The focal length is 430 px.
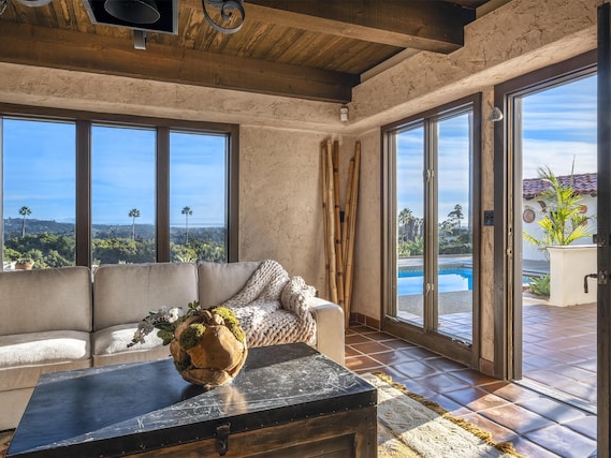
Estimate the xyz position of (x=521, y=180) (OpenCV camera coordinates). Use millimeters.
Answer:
(1674, -375, 3347)

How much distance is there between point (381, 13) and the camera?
295 centimetres

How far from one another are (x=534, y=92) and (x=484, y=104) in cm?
40

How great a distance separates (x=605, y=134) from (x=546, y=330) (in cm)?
343

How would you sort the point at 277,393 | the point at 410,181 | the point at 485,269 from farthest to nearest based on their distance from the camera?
the point at 410,181 > the point at 485,269 > the point at 277,393

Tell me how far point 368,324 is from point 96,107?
12.1 ft

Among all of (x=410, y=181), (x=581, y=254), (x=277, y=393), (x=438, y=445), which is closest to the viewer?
(x=277, y=393)

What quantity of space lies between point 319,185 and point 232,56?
1723 mm

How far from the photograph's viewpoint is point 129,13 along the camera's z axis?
1633 millimetres

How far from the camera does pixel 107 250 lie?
431 cm

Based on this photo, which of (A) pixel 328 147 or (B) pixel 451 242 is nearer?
(B) pixel 451 242

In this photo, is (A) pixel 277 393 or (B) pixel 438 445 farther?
(B) pixel 438 445

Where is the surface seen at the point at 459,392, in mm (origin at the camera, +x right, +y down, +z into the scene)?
(1104, 1173, 3104)

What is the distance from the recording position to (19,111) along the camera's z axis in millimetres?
3927

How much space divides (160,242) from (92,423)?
3171 millimetres

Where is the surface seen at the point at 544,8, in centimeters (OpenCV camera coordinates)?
(147, -136, 265)

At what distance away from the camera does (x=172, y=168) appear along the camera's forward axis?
14.9 ft

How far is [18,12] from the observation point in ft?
10.8

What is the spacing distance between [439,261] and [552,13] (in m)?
2.20

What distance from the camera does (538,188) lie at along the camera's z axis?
8190 millimetres

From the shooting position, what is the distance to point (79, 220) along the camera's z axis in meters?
4.17

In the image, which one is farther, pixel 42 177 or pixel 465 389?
pixel 42 177

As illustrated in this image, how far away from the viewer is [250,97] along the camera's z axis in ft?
14.6
